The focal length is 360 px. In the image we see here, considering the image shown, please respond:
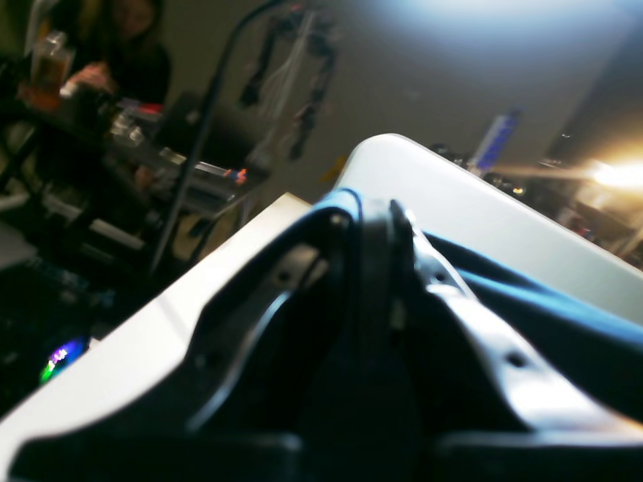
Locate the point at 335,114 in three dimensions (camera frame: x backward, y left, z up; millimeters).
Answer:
(-2697, -115, 935)

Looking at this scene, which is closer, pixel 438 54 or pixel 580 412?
pixel 580 412

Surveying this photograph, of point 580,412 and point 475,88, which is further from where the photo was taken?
point 475,88

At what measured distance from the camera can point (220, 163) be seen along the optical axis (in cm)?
138.2

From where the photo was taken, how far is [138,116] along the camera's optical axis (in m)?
1.336

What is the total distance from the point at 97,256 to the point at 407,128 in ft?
7.130

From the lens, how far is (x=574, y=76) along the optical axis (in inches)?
102.55

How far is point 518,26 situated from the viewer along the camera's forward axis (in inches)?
100.26

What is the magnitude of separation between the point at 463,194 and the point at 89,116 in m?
1.325

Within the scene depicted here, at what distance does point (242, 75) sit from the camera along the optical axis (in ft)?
7.545

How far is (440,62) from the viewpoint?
2.627 meters

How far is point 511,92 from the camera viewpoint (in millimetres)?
2678

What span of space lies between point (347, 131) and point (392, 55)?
0.625 metres

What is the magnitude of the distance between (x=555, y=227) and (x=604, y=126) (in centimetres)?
284.9

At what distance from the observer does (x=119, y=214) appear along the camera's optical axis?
155.4 centimetres

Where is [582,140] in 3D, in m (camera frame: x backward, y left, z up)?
(-2.700, -2.093, 0.807)

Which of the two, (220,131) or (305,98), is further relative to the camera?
(305,98)

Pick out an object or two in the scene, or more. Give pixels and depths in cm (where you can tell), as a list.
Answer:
- desk [86,128]: 136.3 cm
- t-shirt [596,335]
- table [495,228]: 64.7 cm
